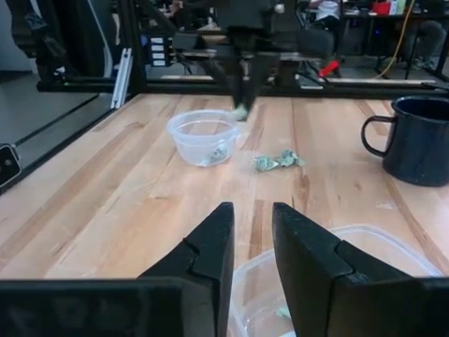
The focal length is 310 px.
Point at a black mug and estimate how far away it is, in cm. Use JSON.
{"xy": [434, 122], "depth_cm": 35.7}
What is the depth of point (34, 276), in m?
0.282
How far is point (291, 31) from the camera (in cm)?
33.0
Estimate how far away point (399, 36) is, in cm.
340.8
